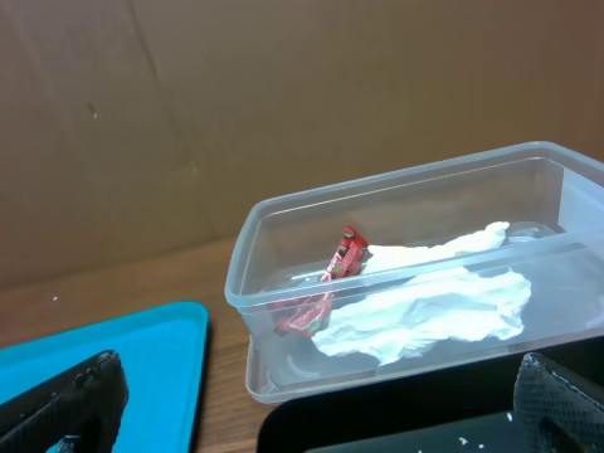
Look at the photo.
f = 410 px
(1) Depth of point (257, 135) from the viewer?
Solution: Approx. 598 millimetres.
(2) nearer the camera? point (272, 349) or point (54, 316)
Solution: Point (272, 349).
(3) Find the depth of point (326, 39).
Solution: Approx. 543 millimetres.
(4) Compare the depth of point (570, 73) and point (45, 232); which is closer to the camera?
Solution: Point (570, 73).
